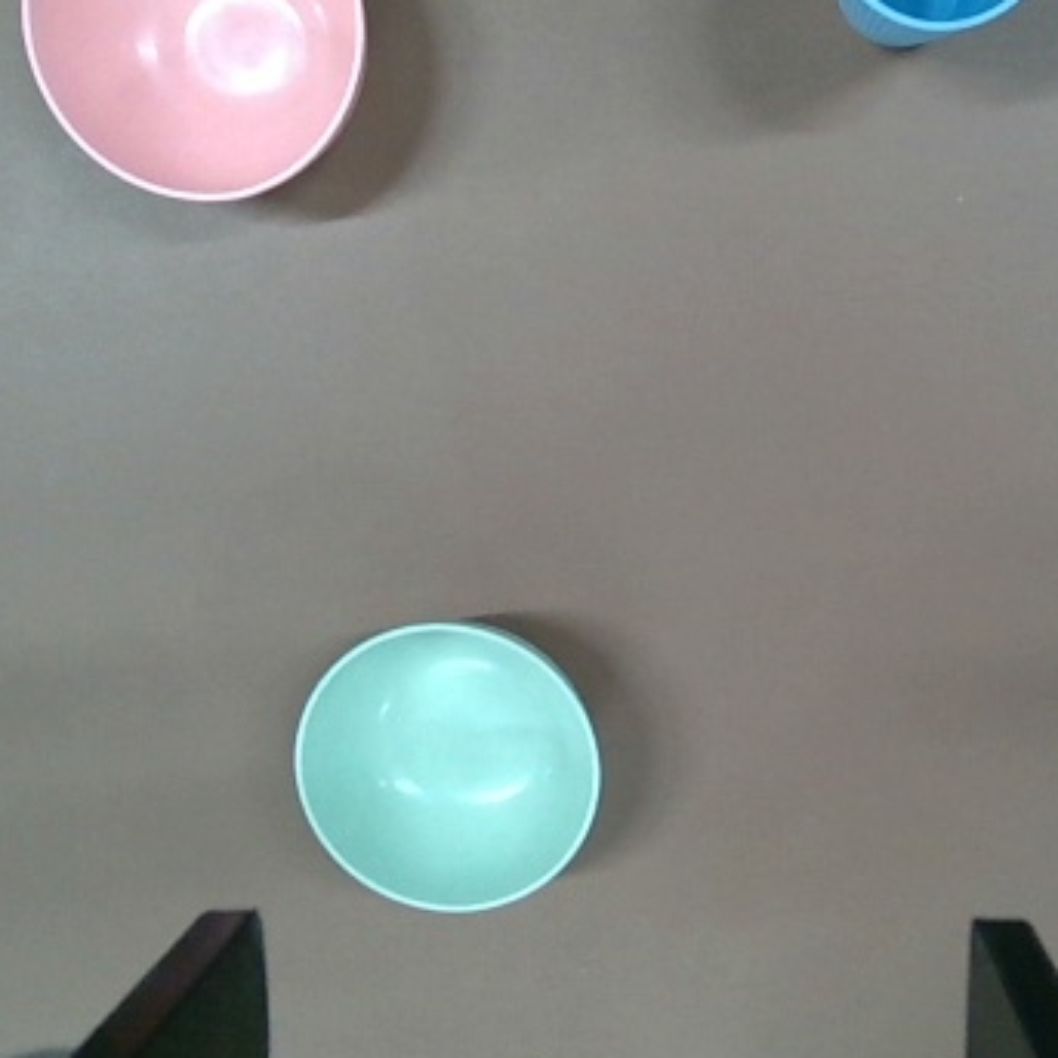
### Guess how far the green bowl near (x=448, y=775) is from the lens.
Seen from the camera, the green bowl near (x=448, y=775) lies at a depth of 22.8 inches.

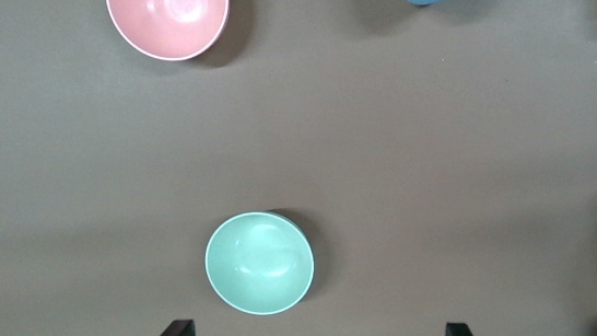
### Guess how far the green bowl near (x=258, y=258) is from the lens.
Seen from the camera, the green bowl near (x=258, y=258) lies at a depth of 22.7 inches.

